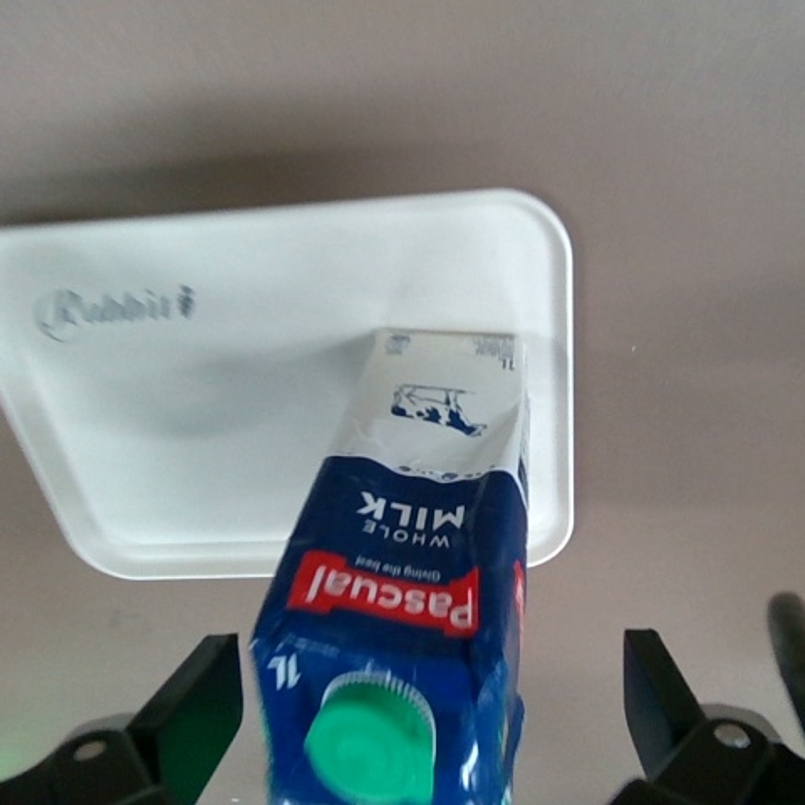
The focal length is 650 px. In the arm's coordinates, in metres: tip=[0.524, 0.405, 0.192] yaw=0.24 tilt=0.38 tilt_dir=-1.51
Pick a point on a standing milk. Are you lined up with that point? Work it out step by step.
Standing milk: pixel (406, 587)
Going straight down, the gripper lands at: (434, 626)
Error right in the image ≈ -0.009 m
Error up in the image ≈ 0.000 m
Image right, in the arm's axes = (cos(yaw), sin(yaw)) = (cos(0.24), sin(0.24)) = (0.971, 0.238)
Image up, in the arm's axes = (-sin(yaw), cos(yaw)) = (-0.238, 0.971)
Move = error right × image right + error up × image up = -0.009 × (0.971, 0.238) + 0.000 × (-0.238, 0.971) = (-0.009, -0.002) m
Goal = tip + move = (0.524, 0.405) + (-0.009, -0.002) = (0.515, 0.403) m
Length of the move = √((-0.009)² + (-0.002)²) = 0.009 m
Lined up (within 0.02 m)? 0.009 < 0.02, so yes
